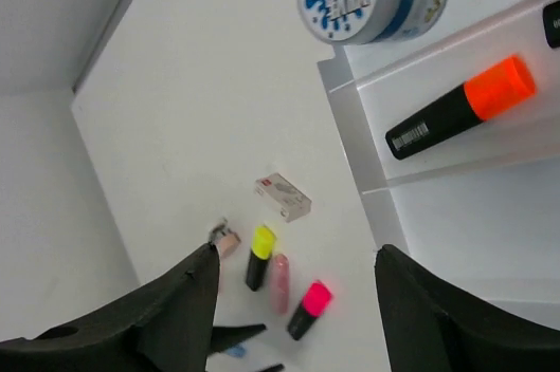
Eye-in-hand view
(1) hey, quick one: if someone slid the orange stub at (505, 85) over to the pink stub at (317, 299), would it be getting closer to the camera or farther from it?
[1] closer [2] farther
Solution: [2] farther
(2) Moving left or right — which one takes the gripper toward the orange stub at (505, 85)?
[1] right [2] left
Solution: [1] right
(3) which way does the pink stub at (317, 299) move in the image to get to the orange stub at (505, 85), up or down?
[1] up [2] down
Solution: [1] up
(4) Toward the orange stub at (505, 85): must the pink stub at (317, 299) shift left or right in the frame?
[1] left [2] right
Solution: [2] right
